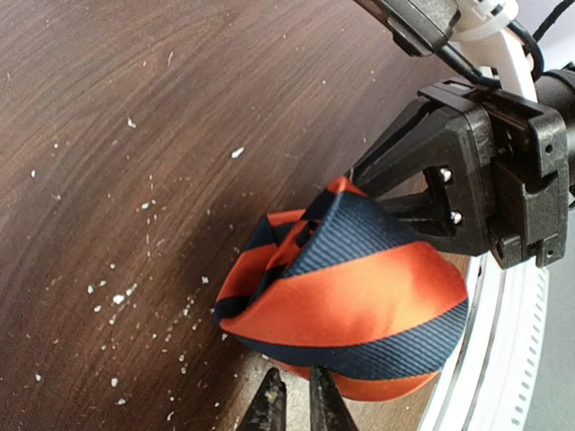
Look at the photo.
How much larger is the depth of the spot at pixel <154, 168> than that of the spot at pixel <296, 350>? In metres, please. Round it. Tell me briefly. Estimated 0.07 m.
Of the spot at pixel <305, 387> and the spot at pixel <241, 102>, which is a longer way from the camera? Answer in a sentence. I'd go with the spot at pixel <241, 102>.
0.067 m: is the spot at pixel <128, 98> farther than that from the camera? Yes.
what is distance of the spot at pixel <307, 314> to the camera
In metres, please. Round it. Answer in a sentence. It's about 0.08 m away.
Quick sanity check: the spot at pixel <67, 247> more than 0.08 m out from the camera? Yes.
